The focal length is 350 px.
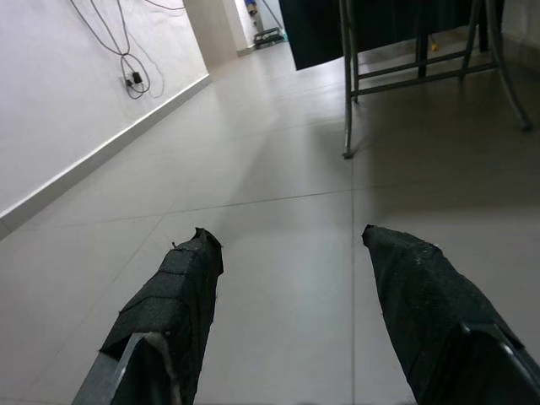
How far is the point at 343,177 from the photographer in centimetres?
94.1

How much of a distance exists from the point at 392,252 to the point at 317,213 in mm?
754

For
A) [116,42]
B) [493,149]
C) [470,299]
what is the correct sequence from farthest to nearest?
[116,42] > [493,149] > [470,299]

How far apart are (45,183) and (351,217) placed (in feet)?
4.571

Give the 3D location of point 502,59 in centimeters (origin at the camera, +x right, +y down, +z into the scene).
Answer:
(64.8, -40.9, 96.6)

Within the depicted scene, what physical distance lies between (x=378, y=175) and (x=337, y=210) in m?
0.167

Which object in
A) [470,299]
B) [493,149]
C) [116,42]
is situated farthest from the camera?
[116,42]

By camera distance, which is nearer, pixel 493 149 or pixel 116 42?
pixel 493 149

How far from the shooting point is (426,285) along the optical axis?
2.83 inches

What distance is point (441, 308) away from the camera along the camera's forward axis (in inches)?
2.63

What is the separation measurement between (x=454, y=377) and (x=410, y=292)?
0.018 meters

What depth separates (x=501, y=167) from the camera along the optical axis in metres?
0.802

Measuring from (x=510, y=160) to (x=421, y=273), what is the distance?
917mm

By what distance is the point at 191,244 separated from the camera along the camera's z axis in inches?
3.73

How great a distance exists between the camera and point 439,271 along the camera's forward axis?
0.072 metres

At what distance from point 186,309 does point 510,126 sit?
3.657 ft

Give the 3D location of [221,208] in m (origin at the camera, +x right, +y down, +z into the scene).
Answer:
(-0.146, 0.014, 0.989)

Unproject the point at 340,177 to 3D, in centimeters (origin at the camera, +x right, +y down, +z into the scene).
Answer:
(18.6, -7.2, 94.6)

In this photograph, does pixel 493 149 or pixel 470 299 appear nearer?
pixel 470 299

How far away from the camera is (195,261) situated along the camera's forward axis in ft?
0.277

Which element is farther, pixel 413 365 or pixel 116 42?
pixel 116 42

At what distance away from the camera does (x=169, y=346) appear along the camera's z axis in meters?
0.063

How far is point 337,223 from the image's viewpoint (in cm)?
79.5
